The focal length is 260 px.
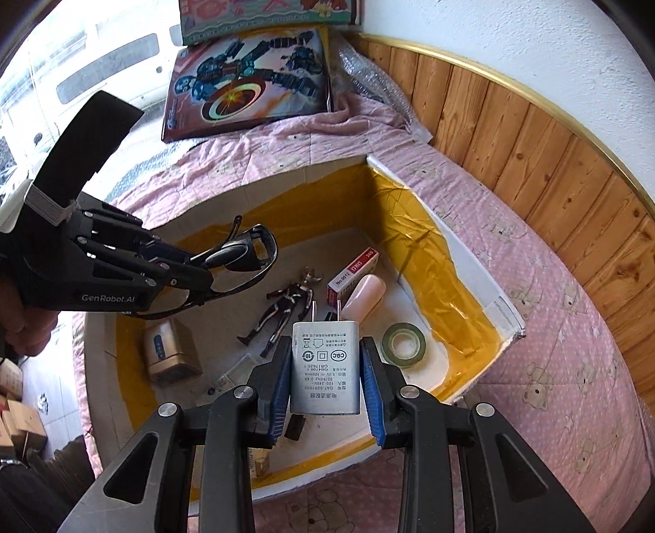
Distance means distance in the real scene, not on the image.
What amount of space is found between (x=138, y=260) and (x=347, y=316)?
189 mm

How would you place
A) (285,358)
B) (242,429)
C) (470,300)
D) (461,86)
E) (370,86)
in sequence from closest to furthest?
(242,429)
(285,358)
(470,300)
(461,86)
(370,86)

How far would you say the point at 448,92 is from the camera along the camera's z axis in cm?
39.9

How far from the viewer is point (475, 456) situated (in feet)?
0.158

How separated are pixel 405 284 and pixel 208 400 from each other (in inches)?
9.59

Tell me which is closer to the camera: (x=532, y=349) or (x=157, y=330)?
(x=157, y=330)

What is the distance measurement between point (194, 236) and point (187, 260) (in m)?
0.053

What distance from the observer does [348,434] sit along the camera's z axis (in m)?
0.200

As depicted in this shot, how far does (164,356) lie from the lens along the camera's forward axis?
7.51 inches

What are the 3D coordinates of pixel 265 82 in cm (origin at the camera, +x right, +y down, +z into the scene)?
(-14.5, -44.0, 48.4)

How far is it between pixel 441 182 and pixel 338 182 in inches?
10.21

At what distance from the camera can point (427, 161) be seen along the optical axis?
458mm

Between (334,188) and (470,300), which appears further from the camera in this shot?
(334,188)

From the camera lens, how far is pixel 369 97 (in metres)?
0.526

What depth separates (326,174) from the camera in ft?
0.814

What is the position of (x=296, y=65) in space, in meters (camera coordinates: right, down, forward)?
(-0.073, -0.490, 0.479)

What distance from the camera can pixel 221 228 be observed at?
23.7 centimetres

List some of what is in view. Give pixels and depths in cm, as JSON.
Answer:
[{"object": "green tape roll", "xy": [404, 340], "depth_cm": 25.1}, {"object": "red-and-white carton", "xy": [353, 271], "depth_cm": 26.1}, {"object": "white foam box", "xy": [471, 265], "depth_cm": 17.7}]
